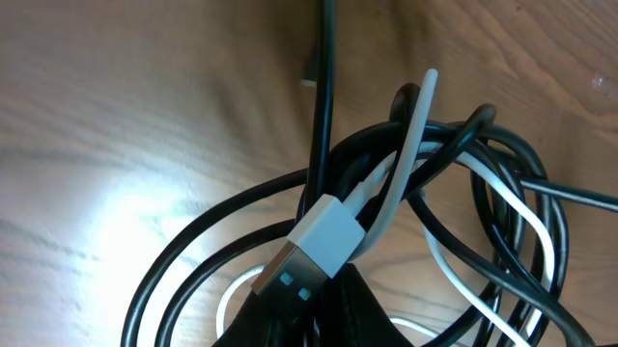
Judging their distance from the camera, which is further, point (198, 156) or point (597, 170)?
point (597, 170)

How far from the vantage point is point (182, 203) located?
0.226 m

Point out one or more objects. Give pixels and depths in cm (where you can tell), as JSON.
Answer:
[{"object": "pale USB plug", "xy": [314, 245], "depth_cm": 7.7}, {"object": "cables", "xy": [454, 183]}]

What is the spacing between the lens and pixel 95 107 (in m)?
0.192

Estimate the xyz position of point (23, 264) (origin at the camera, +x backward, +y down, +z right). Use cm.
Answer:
(-20.4, 6.0, -18.9)

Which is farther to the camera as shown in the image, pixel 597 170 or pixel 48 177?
pixel 597 170

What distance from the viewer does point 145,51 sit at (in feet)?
0.629

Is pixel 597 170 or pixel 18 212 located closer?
pixel 18 212

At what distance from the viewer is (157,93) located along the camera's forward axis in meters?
0.200

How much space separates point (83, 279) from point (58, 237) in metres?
0.035

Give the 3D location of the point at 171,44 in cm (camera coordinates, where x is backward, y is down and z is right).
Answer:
(-19.5, -8.1, -8.8)

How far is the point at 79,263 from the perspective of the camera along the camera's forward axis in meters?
0.215

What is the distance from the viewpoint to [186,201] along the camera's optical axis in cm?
22.7

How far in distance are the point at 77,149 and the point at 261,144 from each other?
0.116m

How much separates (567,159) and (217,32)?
38.2 centimetres

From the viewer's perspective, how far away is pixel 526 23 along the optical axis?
274mm

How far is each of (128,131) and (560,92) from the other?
15.30 inches

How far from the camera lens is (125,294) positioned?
232 millimetres
